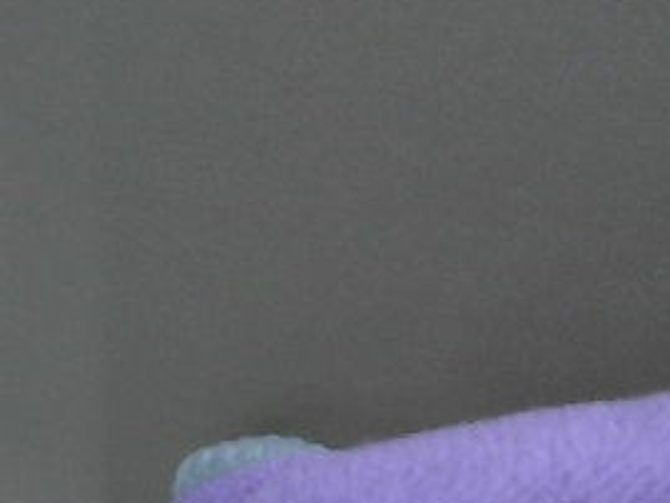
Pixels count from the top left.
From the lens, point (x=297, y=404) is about 203mm away.
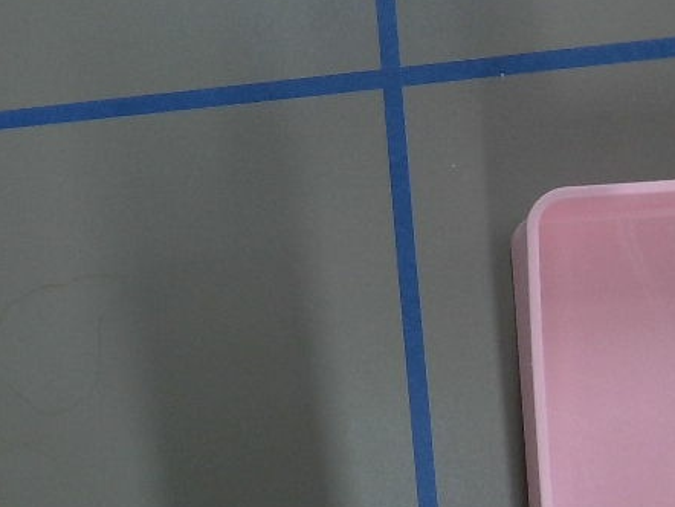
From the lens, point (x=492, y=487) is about 366mm away.
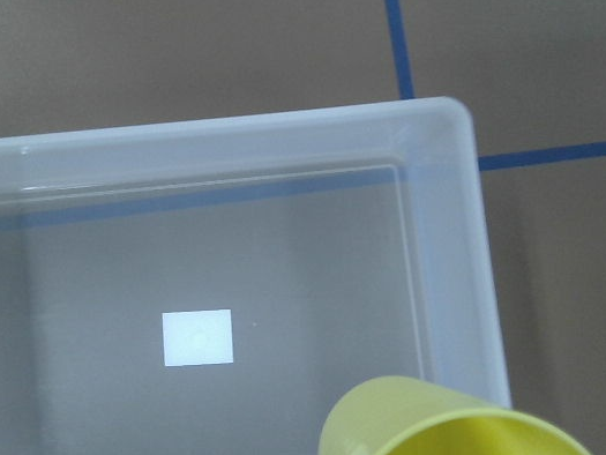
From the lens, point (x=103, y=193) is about 355mm away.
